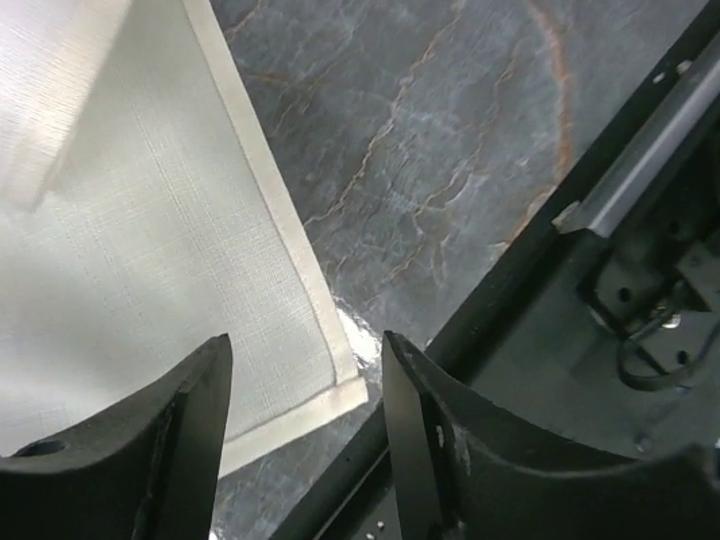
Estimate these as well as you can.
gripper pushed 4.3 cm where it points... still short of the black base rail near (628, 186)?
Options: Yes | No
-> Yes
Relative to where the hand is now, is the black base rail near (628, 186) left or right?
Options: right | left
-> right
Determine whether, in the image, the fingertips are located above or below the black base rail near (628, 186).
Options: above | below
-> below
